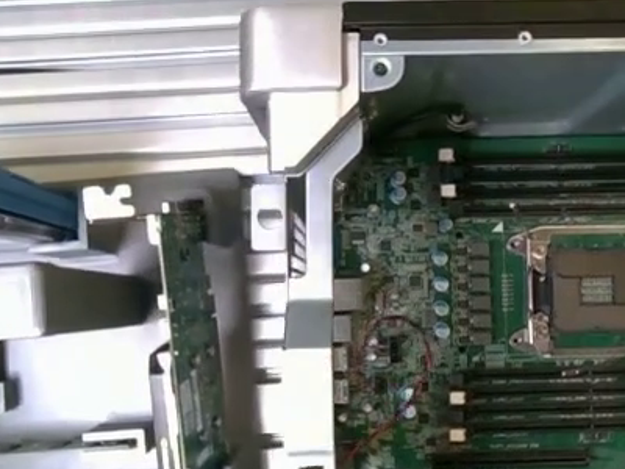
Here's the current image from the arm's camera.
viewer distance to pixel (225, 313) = 37.8 cm
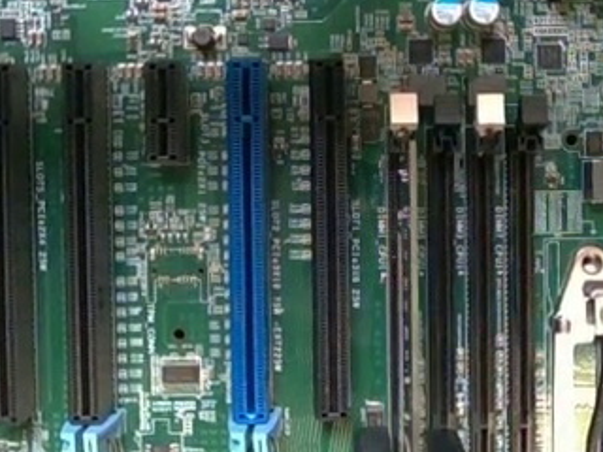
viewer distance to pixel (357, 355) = 19.5 cm
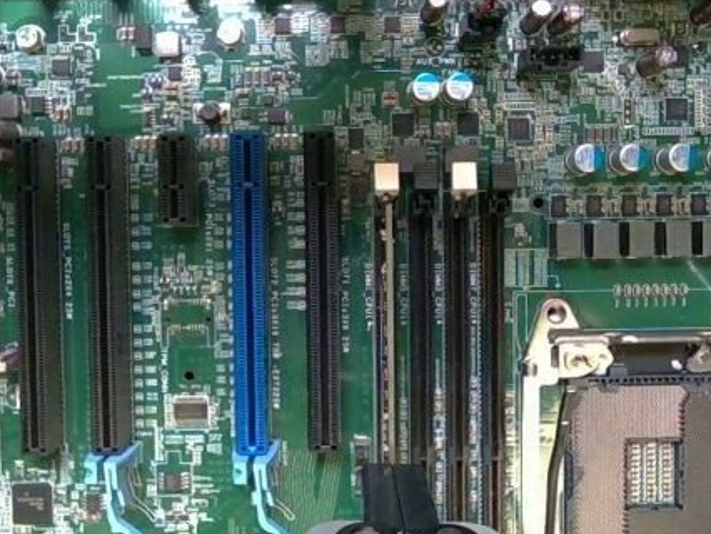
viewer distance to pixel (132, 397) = 19.3 cm
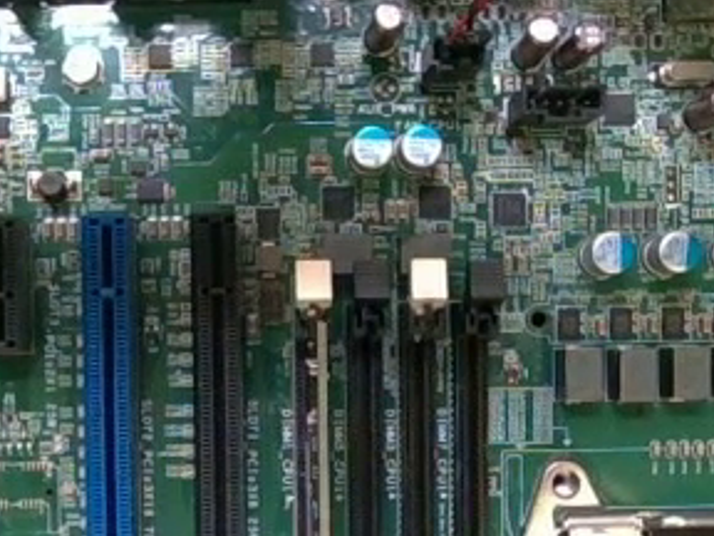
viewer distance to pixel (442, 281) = 17.7 cm
